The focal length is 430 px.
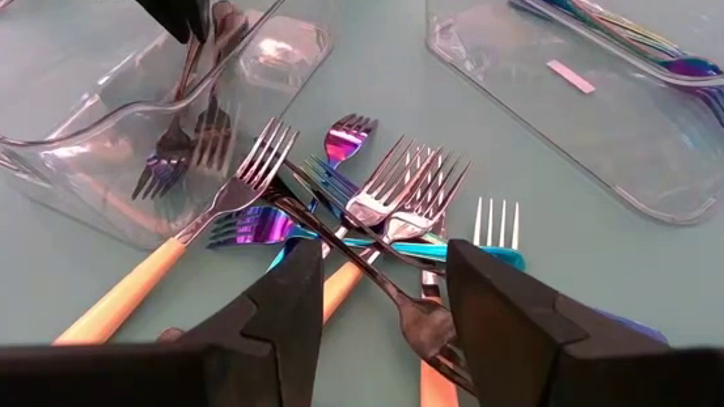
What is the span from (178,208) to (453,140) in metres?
0.181

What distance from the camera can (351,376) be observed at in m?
0.202

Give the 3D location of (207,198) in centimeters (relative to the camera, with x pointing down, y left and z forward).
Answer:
(-0.3, 9.6, 26.0)

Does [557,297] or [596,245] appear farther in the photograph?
[596,245]

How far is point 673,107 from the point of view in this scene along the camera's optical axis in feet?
0.976

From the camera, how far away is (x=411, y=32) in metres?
0.353

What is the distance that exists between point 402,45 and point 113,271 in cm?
26.5

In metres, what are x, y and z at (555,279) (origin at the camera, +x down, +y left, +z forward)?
(0.040, -0.102, 0.229)

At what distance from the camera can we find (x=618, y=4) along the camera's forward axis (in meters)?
0.365

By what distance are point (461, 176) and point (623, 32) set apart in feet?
0.664

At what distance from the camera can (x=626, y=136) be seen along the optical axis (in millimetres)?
284

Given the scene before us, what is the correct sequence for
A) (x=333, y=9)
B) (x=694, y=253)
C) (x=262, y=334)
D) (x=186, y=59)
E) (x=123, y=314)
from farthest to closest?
(x=333, y=9), (x=186, y=59), (x=694, y=253), (x=123, y=314), (x=262, y=334)

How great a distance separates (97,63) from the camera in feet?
1.116

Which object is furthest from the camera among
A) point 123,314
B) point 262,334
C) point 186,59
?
point 186,59

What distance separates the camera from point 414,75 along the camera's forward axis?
32.3 cm

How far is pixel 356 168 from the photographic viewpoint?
27.2 centimetres

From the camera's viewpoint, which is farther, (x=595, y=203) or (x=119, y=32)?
(x=119, y=32)

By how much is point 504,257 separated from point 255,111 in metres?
0.194

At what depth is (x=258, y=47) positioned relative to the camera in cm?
34.5

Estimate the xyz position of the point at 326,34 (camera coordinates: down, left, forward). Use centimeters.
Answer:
(-14.2, 3.0, 35.4)

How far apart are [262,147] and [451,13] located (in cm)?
21.4

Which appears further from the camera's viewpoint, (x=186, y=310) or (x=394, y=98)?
(x=394, y=98)

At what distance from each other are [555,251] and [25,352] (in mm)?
244
